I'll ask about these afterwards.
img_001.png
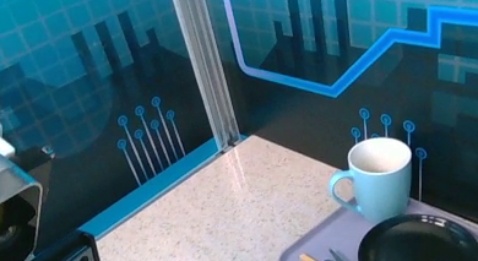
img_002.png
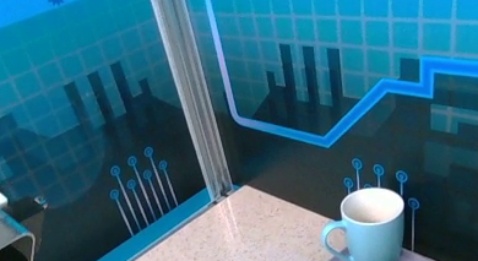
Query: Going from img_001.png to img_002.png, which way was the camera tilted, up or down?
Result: up
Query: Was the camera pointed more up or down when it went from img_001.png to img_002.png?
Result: up
